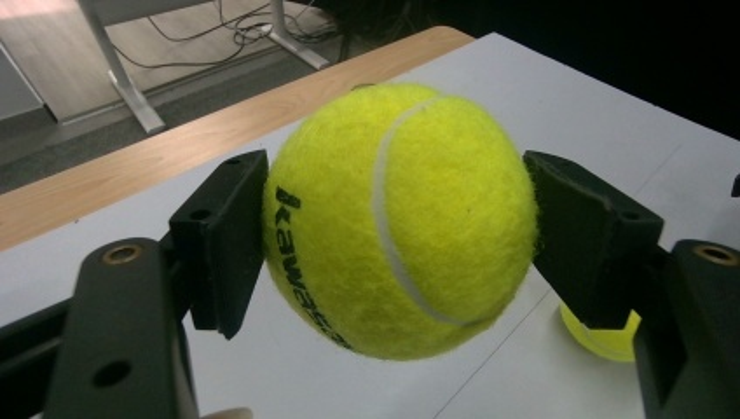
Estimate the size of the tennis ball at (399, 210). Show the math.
Physical size ≈ 6.5 cm
Opposite edges: (399, 84), (399, 358)
Size in pixels = 358 - 84 = 274 px
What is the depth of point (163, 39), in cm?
187.9
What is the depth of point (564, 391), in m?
0.241
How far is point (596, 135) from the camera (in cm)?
42.8
